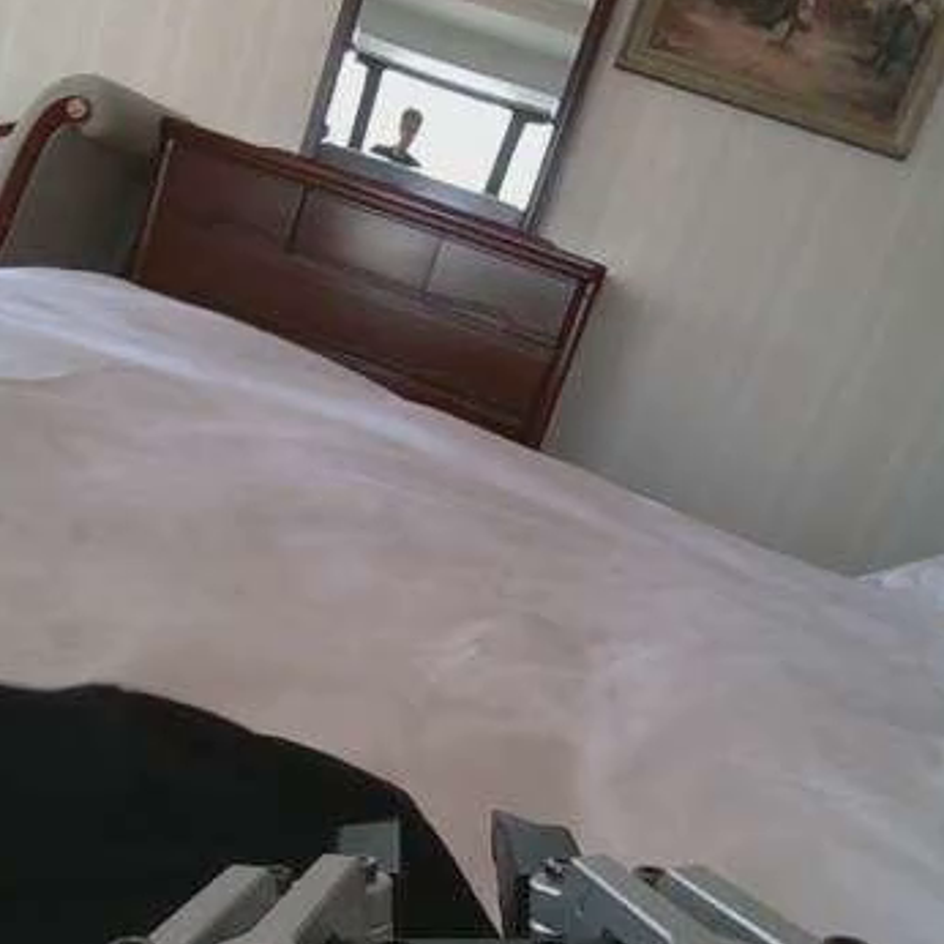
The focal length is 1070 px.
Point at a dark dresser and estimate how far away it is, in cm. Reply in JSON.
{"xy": [459, 309], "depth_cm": 261.2}
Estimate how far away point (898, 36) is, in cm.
268.3
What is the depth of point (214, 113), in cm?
307.1
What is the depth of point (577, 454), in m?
3.11
